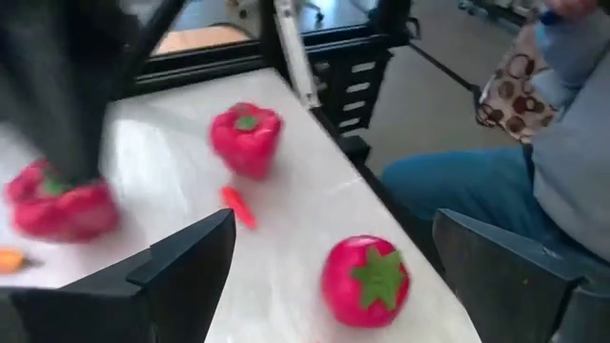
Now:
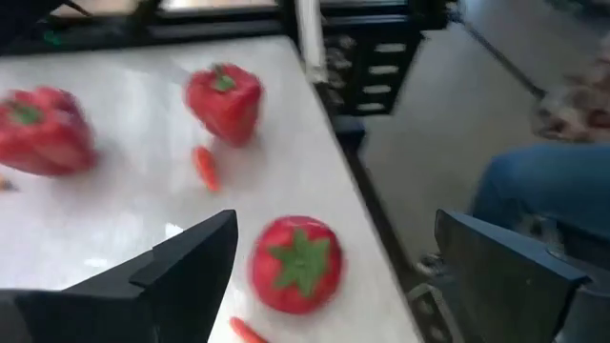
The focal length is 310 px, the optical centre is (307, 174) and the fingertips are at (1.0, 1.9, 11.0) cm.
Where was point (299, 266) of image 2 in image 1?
[377, 282]
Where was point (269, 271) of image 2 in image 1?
[350, 290]
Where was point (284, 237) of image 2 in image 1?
[355, 258]
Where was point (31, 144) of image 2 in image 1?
[67, 211]
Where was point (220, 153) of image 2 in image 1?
[245, 189]
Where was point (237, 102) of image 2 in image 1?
[265, 138]
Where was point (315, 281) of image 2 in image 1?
[395, 294]
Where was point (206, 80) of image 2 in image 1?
[229, 122]
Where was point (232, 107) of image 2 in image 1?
[261, 143]
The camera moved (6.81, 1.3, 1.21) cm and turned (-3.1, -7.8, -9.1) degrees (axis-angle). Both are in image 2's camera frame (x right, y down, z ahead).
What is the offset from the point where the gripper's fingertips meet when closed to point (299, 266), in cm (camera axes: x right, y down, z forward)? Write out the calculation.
Match in image 1: (377, 282)
Lens distortion: small
Corrected for the turn = (377, 282) rotated by (3.1, 7.8, 9.1) degrees = (404, 280)
Shift in x = 404 - 299 = 105 px
Pixels from centre = 404 - 307 = 97 px
Depth = (focal length × move right - pixels from centre × move ahead) / shift = (310 × 6.81 - 97 × 1.21) / 105 = (2111.1 - 117.37) / 105 = 1993.73 / 105 = 19.0 cm
Right of the camera = (x - centre x) × depth / focal length = (299 - 307) × 19.0 / 310 = -0.5 cm
Down from the camera = (y - centre y) × depth / focal length = (266 - 174) × 19.0 / 310 = 5.6 cm
Offset = (right, down, depth) - fingertips = (-0.5, 5.6, 19.0) - (1.0, 1.9, 11.0) = (-1.5, 3.7, 8.0) cm
Is that point where the fingertips would close? no
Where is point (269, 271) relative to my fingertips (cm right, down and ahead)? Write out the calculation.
Match in image 1: (350, 290)
Lens distortion: small
Corrected for the turn = (350, 290) rotated by (3.1, 7.8, 9.1) degrees = (375, 283)
Shift in x = 375 - 269 = 106 px
Pixels from centre = 375 - 307 = 68 px
Depth = (focal length × move right - pixels from centre × move ahead) / shift = (310 × 6.81 - 68 × 1.21) / 106 = (2111.1 - 82.28) / 106 = 2028.82 / 106 = 19.1 cm
Right of the camera = (x - centre x) × depth / focal length = (269 - 307) × 19.1 / 310 = -2.3 cm
Down from the camera = (y - centre y) × depth / focal length = (271 - 174) × 19.1 / 310 = 6.0 cm
Offset = (right, down, depth) - fingertips = (-2.3, 6.0, 19.1) - (1.0, 1.9, 11.0) = (-3.3, 4.1, 8.1) cm
Is that point where the fingertips would close? no
